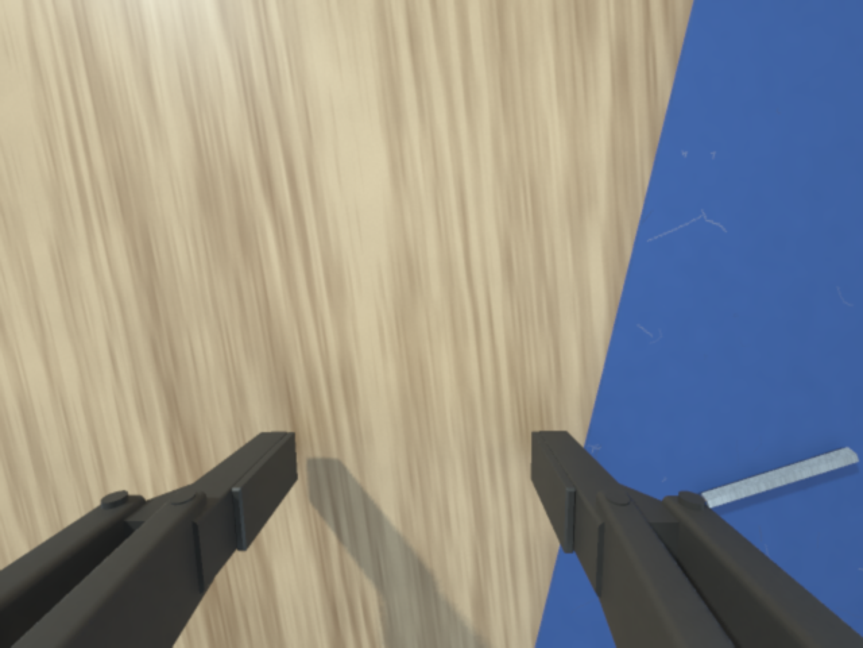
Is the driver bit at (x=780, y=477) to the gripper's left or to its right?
right
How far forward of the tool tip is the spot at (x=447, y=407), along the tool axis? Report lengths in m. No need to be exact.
0.01 m
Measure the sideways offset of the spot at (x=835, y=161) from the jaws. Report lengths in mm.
right: 130 mm
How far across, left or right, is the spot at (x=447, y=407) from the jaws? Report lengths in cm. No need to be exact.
right: 1 cm
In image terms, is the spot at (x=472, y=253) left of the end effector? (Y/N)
N
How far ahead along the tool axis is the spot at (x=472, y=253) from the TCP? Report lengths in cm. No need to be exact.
1 cm
